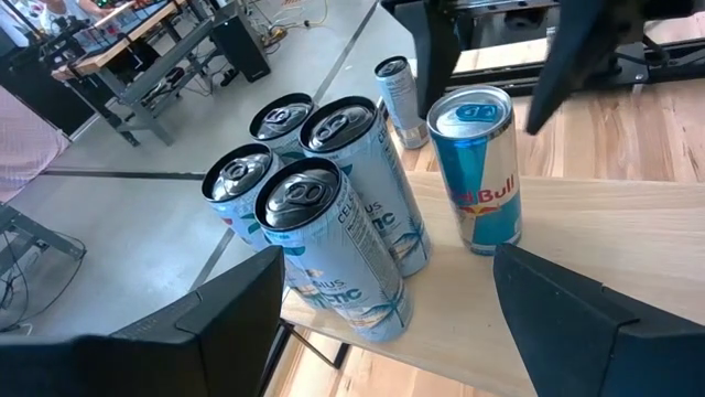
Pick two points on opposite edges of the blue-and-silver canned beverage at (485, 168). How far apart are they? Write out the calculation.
Physical size ≈ 4.7 cm
Edges: (445, 180), (516, 160)
Apparent size = √((516 − 445)² + (180 − 160)²) = 74 px
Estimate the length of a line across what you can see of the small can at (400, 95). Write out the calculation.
Physical size ≈ 16.2 cm
Edges: (388, 58), (418, 148)
Apparent size = √((418 − 388)² + (148 − 58)²) = 95 px
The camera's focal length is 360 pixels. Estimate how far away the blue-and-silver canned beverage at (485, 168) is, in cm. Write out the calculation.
Depth = focal length × physical size / apparent size = 360 × 4.7 / 74 = 22.9 cm
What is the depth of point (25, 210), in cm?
344.4
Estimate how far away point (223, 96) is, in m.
3.519
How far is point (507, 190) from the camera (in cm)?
24.6
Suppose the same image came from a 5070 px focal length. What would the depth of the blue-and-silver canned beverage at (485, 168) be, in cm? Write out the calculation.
Depth = focal length × physical size / apparent size = 5070 × 4.7 / 74 = 322.0 cm
